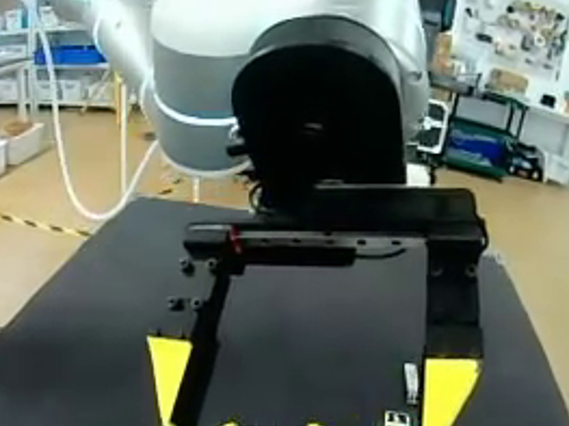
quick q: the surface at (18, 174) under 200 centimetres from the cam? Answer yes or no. no
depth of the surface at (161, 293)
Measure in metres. 0.565 metres
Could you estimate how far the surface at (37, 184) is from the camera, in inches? 102.2 inches
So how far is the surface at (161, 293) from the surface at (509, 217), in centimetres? 292.2 centimetres
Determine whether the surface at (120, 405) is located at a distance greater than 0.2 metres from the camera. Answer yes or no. yes
